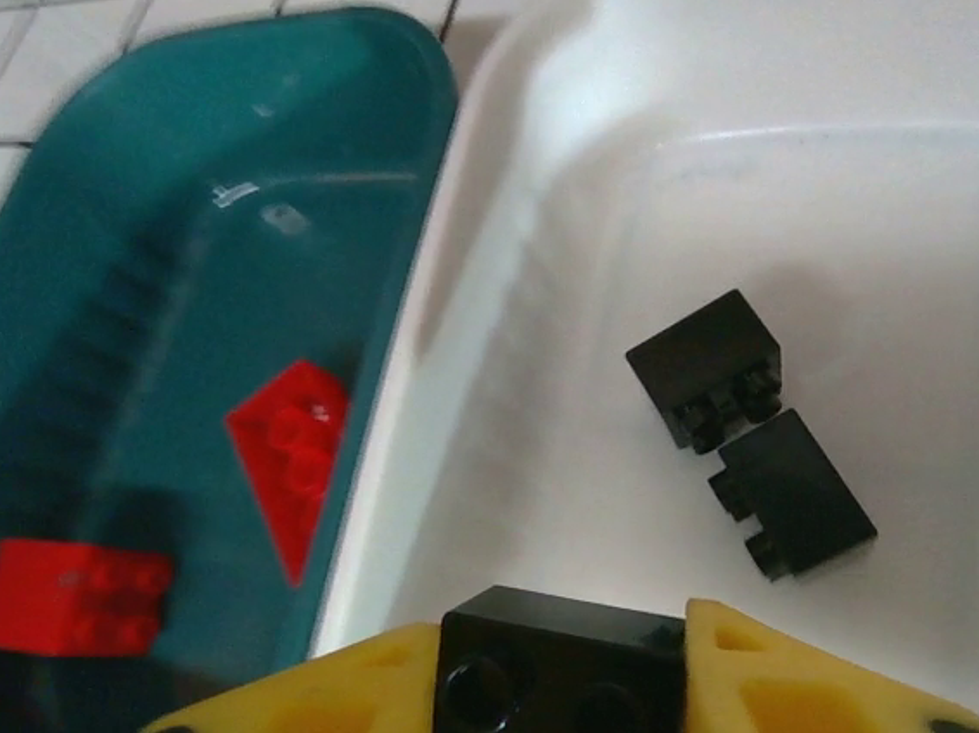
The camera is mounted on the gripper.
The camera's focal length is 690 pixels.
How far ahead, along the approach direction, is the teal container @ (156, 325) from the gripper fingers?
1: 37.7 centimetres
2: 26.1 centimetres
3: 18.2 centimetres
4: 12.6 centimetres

3

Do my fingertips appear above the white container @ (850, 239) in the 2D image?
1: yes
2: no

2

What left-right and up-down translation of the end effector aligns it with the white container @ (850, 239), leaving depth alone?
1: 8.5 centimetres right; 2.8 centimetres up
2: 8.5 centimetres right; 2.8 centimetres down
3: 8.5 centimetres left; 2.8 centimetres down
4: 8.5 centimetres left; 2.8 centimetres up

1

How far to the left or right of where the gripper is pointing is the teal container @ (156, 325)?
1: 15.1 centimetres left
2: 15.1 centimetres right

1

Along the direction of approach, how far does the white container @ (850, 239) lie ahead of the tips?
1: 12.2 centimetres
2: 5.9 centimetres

1

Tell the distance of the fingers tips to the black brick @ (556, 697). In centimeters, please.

1.7 centimetres

